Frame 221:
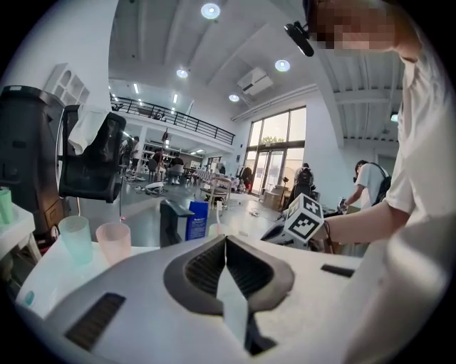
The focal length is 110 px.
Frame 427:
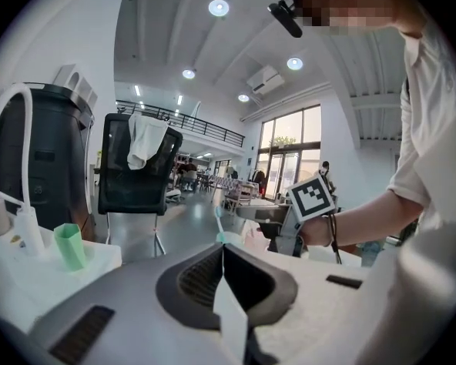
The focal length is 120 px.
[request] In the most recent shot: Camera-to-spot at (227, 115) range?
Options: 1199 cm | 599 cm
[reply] 599 cm
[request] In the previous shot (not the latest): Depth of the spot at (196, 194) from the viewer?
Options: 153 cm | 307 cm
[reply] 307 cm
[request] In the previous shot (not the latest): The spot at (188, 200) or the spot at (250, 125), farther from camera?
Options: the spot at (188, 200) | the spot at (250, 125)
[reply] the spot at (250, 125)
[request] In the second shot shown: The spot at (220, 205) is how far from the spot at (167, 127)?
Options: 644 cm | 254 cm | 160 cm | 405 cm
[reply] 254 cm
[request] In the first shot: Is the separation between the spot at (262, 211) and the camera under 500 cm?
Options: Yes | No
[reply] Yes
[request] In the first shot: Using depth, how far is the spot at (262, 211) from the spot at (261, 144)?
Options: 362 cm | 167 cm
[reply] 362 cm
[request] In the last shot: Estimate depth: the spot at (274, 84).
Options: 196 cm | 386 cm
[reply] 386 cm
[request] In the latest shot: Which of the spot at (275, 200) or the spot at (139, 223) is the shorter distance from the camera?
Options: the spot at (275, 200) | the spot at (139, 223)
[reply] the spot at (139, 223)
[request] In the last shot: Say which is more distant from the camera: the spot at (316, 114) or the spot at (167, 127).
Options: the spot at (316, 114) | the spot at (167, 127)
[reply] the spot at (316, 114)
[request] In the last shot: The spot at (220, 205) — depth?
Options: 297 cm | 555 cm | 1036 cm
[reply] 297 cm
